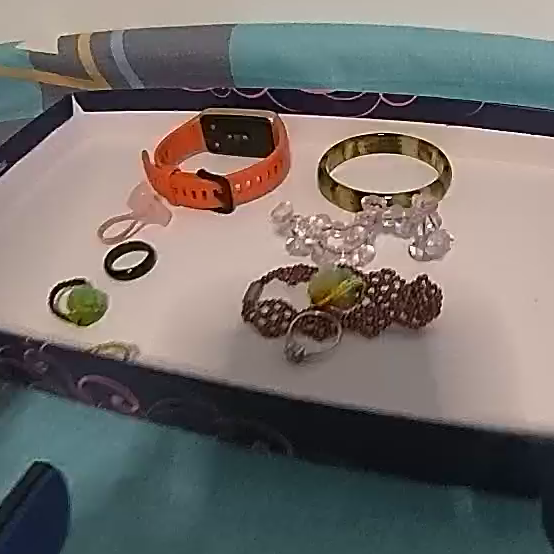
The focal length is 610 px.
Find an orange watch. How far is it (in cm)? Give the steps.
Pixel: (239, 133)
Opposite edges: (157, 192), (284, 126)
Size in pixels = √((284 - 157)² + (192 - 126)²) = 143 px
Physical size ≈ 6.9 cm
Depth = focal length · physical size / size in pixels = 610 · 6.9 / 143 = 29.4 cm
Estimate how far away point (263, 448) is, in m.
0.179
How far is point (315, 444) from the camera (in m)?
0.168
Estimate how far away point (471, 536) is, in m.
0.153
